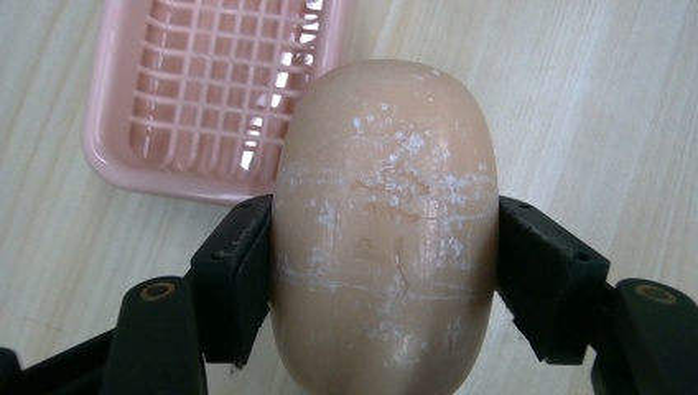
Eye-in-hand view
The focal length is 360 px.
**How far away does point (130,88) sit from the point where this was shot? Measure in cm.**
Maybe 13.3 cm.

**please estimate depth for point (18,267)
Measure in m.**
That's 0.155 m.

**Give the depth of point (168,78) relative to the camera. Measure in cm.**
Point (168,78) sits about 14.0 cm away.

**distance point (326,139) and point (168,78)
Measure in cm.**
That's roughly 9.8 cm.

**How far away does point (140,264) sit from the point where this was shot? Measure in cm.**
It's 15.4 cm away.

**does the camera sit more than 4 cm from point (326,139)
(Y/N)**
Y

